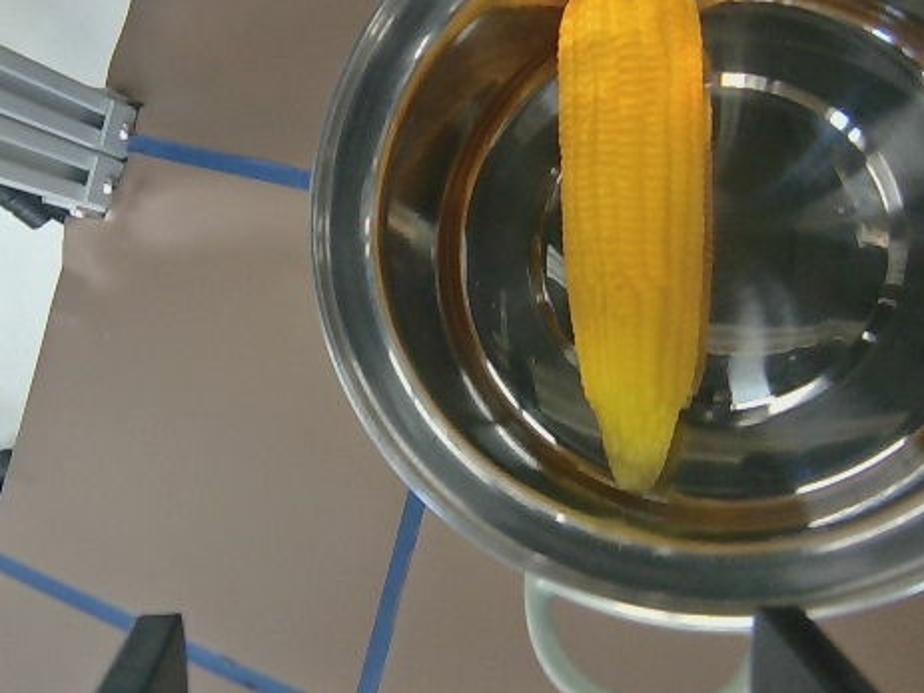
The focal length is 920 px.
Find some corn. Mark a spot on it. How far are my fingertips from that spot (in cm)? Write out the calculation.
Where the fingertips would meet: pixel (460, 630), depth ≈ 16.0 cm
Corn: pixel (633, 96), depth ≈ 30.8 cm
Forward = object depth - fingertip depth = 30.8 - 16.0 = 14.8 cm
Right of the fingertips ≈ 6.9 cm
Down from the fingertips ≈ -12.4 cm
Distance = √(forward² + right² + down²) = √(14.8² + 6.9² + (-12.4)²) = 20.5 cm
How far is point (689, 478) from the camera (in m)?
0.317
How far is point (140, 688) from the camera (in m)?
0.121
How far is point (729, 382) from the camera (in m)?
0.336
